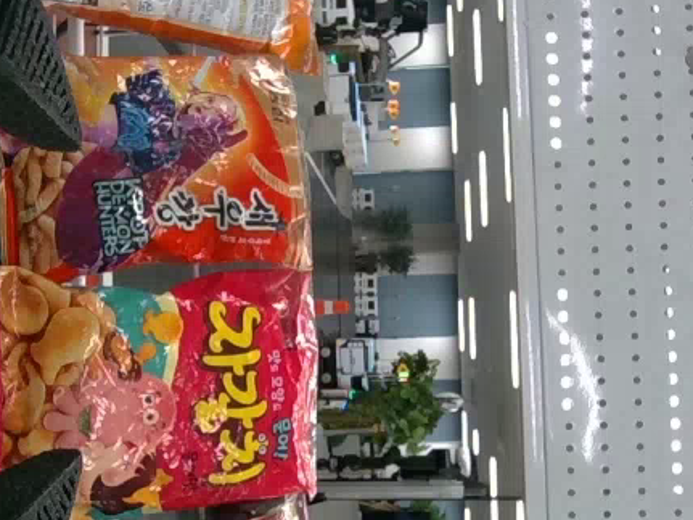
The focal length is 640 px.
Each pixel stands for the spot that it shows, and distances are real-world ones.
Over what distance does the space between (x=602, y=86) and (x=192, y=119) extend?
291mm

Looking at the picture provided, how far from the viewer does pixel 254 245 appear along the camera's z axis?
1.441ft

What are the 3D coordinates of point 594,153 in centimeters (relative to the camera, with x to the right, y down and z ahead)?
(17.6, -7.5, 45.8)

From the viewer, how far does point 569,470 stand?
1.403 feet

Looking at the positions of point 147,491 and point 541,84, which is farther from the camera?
point 541,84

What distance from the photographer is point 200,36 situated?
0.470 m

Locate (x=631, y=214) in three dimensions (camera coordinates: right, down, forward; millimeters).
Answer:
(201, -31, 454)

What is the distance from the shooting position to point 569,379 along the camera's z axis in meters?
0.444

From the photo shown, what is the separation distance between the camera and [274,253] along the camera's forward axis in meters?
0.443

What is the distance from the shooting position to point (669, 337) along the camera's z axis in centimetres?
44.6

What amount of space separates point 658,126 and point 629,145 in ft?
0.083

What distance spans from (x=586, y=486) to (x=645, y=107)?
0.271 metres

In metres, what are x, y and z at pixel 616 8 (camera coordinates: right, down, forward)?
(0.196, -0.182, 0.473)

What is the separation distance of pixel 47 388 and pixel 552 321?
32.6 centimetres

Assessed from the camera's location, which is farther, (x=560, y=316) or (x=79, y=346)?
(x=560, y=316)

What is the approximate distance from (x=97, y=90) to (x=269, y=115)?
0.396 feet

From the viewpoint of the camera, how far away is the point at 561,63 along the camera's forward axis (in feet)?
1.536

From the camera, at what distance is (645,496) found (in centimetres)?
42.1

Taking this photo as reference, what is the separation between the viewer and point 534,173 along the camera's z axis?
45.9 centimetres

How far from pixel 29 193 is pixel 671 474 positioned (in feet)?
1.518
